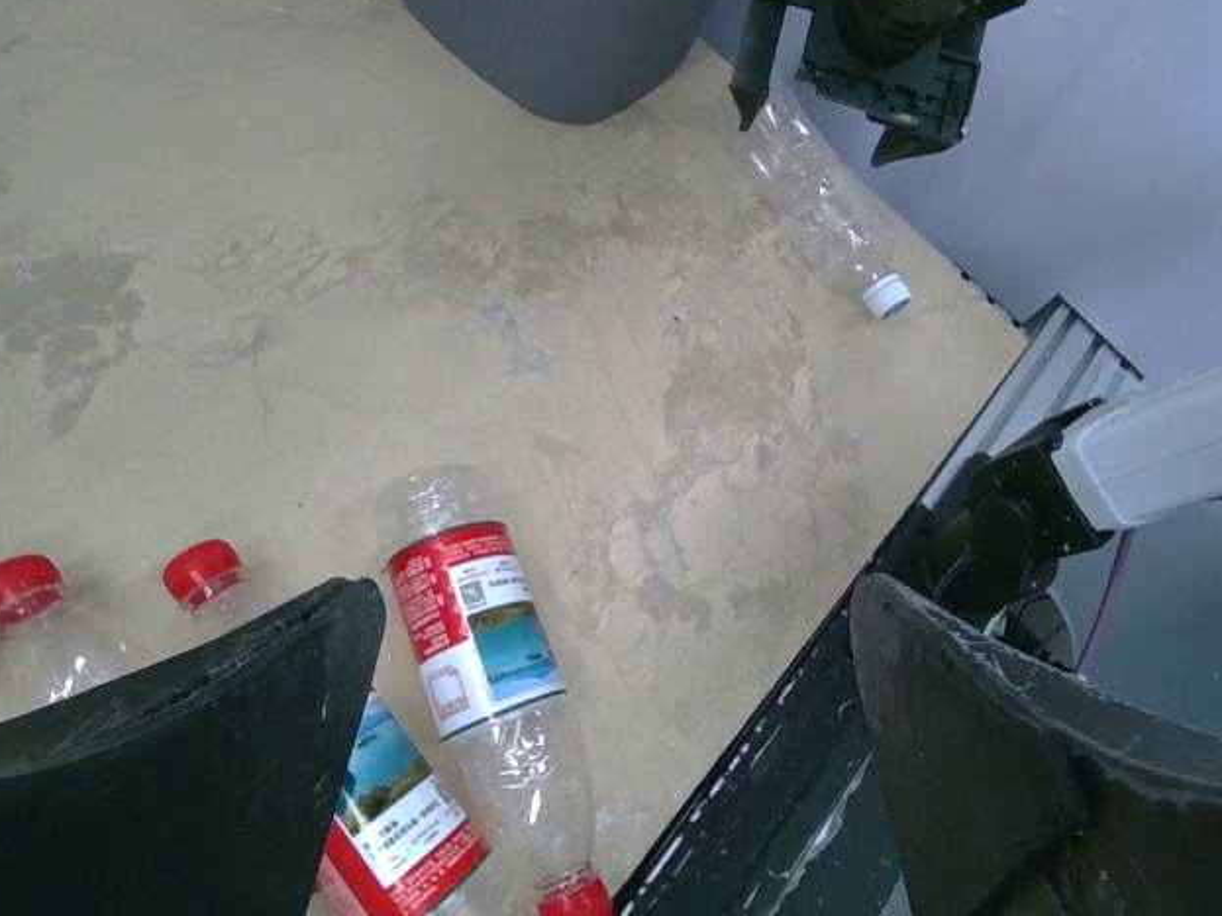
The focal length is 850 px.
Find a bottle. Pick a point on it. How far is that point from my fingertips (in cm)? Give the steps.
Where the fingertips would meet: at (613, 591), depth ≈ 14.8 cm
Bottle: at (501, 709), depth ≈ 38.0 cm
Ahead = object depth − fingertip depth = 38.0 − 14.8 = 23.2 cm
Right of the fingertips ≈ -6.2 cm
Down from the fingertips ≈ 9.1 cm
Straight-line distance = √(ahead² + right² + down²) = √(23.2² + (-6.2)² + 9.1²) = 25.7 cm
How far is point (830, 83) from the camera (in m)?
0.47
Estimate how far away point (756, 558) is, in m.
0.53
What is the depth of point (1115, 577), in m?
0.53
